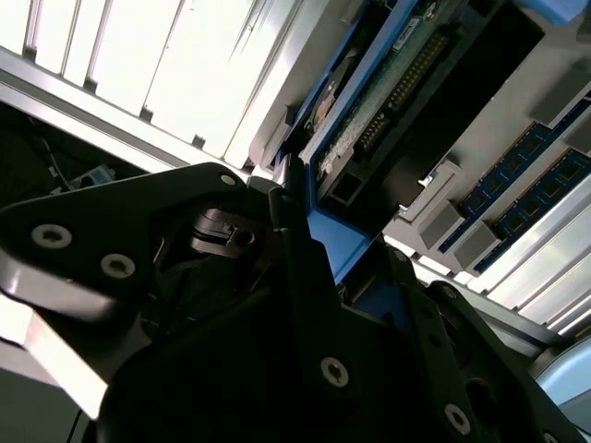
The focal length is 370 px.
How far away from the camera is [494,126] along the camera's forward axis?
0.809ft

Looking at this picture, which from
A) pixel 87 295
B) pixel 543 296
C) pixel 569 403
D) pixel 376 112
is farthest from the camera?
pixel 569 403

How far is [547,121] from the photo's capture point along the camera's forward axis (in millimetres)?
223

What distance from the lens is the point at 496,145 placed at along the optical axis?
253 millimetres

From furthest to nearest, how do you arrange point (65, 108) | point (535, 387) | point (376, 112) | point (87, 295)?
1. point (65, 108)
2. point (376, 112)
3. point (535, 387)
4. point (87, 295)

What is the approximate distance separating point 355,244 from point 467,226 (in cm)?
17.0

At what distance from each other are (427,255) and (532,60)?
155mm

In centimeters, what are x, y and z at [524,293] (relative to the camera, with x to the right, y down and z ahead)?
(20.8, 6.7, 32.8)

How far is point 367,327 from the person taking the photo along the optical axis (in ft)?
0.290

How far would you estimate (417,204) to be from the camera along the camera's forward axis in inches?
10.48

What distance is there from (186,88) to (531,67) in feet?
0.733

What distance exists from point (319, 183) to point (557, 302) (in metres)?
0.321

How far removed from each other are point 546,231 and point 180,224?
12.09 inches

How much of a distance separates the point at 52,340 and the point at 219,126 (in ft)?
0.704

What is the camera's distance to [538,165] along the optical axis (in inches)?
10.25

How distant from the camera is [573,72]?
0.732 feet

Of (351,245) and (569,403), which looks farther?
(569,403)

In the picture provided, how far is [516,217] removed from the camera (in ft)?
0.871

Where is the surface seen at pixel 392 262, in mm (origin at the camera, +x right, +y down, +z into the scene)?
(32, 14, 120)

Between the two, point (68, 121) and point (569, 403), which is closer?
point (68, 121)

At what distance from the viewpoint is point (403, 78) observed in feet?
0.350

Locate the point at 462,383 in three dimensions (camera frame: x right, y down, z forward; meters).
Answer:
(0.036, 0.035, 0.077)

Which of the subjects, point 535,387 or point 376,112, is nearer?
point 535,387
